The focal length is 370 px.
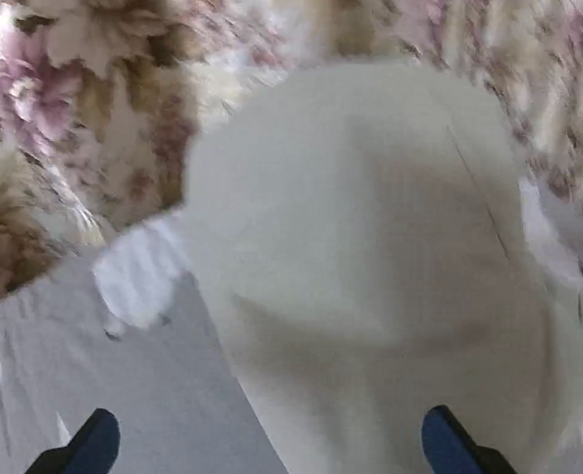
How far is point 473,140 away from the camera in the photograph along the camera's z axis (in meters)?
0.19

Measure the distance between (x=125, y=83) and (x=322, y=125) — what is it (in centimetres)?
24.3

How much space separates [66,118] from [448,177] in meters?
0.30

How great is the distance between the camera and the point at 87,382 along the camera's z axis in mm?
217

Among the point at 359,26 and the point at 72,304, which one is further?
the point at 359,26

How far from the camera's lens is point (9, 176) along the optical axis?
31.6cm

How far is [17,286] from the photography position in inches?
14.88

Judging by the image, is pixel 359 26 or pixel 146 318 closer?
pixel 146 318

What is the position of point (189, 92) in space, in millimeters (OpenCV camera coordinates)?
(-115, -173, 404)

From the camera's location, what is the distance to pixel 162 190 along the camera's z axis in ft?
1.43

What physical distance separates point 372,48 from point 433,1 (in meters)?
0.13

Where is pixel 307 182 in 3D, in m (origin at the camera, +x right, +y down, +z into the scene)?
(0.008, -0.027, 0.184)

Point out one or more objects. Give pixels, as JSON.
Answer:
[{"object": "large off-white cloth garment", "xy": [364, 277]}]

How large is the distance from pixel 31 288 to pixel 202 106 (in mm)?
277

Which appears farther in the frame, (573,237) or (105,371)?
(573,237)

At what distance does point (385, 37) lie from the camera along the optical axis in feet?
1.45

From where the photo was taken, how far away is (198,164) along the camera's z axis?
206 millimetres

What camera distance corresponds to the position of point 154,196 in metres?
0.42
